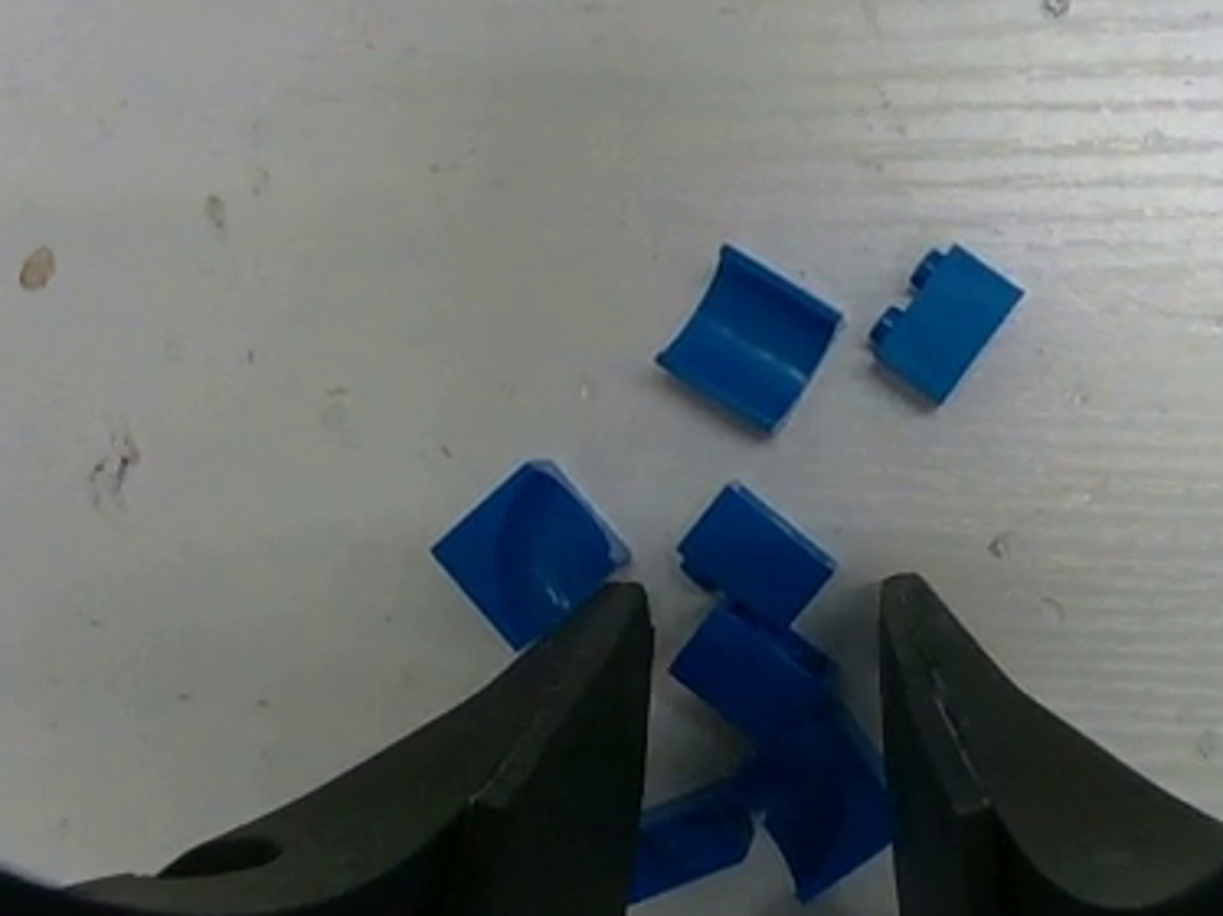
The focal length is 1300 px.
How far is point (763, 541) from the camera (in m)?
0.15
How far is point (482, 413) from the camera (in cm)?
15.7
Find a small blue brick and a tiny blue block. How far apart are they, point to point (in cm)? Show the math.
Small blue brick: at (740, 547), depth ≈ 15.0 cm
Tiny blue block: at (927, 341), depth ≈ 14.6 cm
Difference across the image ≈ 3.2 cm
Depth difference = 15.0 − 14.6 = 0.4 cm
Total distance = √(difference across the image² + depth difference²) = √(3.2² + 0.4²) = 3.2 cm
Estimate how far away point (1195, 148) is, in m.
0.15
